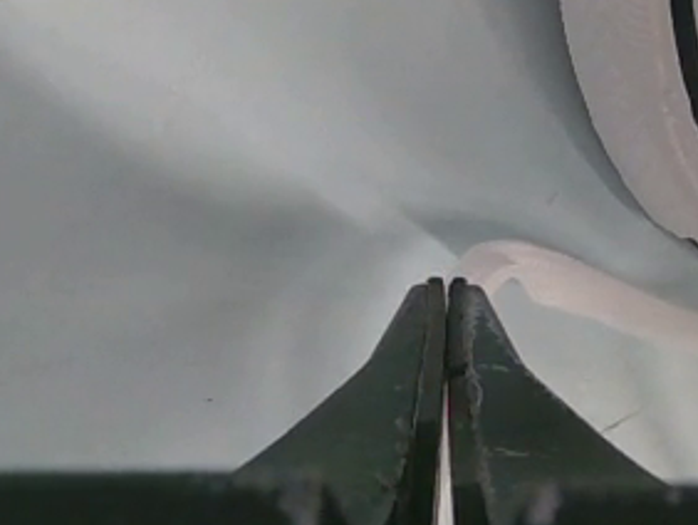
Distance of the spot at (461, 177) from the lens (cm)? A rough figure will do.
18

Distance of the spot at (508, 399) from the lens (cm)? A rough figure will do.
10

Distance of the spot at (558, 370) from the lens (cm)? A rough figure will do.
20

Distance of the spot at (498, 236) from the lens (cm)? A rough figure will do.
18

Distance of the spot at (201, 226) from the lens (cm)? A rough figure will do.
16

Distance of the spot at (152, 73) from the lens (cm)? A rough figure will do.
15

